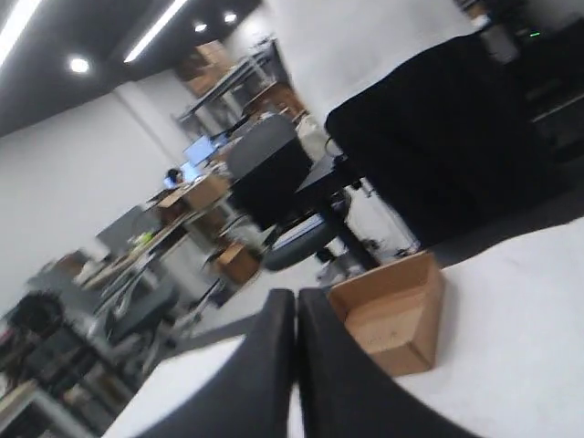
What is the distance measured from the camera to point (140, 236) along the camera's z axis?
3.60m

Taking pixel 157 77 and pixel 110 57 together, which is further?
pixel 157 77

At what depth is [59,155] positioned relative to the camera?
3.83m

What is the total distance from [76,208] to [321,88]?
3393 mm

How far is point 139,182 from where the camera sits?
4.14 m

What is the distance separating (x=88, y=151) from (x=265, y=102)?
1.66 meters

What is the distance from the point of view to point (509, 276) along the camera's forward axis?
46.3 centimetres

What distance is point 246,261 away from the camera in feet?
11.12

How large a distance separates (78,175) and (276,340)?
4.22 meters

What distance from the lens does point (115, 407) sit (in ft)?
7.63

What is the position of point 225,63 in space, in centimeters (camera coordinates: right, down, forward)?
(-70.1, -139.3, 465.9)

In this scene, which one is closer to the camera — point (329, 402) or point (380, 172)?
point (329, 402)

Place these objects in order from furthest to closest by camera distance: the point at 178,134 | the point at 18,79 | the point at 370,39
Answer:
the point at 178,134
the point at 18,79
the point at 370,39

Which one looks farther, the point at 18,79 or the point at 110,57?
the point at 110,57

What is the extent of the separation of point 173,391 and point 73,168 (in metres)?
3.61

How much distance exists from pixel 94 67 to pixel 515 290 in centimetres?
440.4

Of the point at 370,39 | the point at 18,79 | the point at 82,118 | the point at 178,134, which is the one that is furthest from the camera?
the point at 178,134

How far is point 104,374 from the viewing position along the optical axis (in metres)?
2.37

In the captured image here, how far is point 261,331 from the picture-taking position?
9.3 centimetres

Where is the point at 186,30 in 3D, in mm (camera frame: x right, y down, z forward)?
(-1087, -1702, 4590)

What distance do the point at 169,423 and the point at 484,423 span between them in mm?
358

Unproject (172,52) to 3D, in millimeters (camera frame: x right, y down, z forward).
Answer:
(-1237, -1491, 4624)

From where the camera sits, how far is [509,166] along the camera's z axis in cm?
91.8
